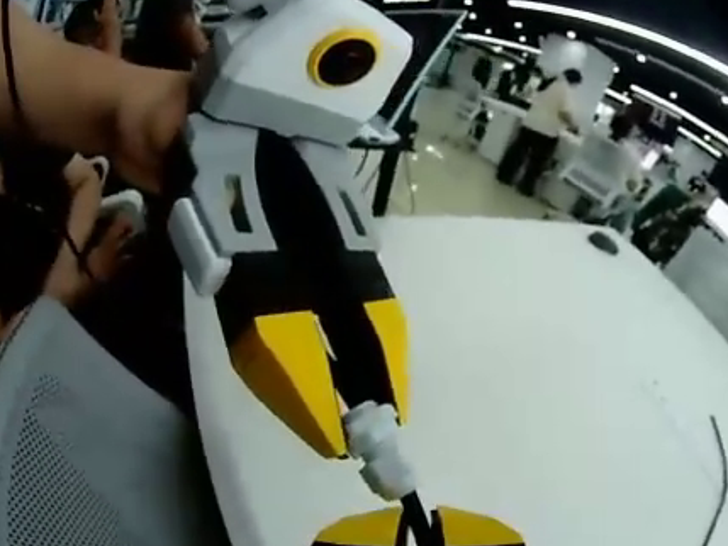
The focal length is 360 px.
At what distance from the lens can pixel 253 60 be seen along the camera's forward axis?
99 millimetres

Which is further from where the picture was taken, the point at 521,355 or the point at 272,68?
the point at 521,355

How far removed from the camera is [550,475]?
0.28 meters

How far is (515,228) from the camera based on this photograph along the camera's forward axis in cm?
73.8

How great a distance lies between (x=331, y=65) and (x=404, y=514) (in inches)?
5.85

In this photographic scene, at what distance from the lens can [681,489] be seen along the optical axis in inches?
10.26

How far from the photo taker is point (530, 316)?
0.49 metres

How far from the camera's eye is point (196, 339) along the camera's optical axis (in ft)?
1.15

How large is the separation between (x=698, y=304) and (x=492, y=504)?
1.05m

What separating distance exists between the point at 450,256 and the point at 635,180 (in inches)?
117.24

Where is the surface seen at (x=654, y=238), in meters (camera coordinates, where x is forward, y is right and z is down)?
(1.917, 1.996, -0.346)

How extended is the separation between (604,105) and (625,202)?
322.9 cm

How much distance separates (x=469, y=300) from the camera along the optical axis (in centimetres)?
48.6

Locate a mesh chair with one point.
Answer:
[70, 492]

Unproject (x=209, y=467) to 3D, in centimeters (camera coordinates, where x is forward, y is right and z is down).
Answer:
(24.5, -13.3, 15.2)

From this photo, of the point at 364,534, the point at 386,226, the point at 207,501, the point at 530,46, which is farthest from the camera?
the point at 530,46

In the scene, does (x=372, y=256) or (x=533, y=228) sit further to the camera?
(x=533, y=228)

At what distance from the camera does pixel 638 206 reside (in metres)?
2.19

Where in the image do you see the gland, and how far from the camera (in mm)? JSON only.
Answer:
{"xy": [377, 448], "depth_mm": 102}
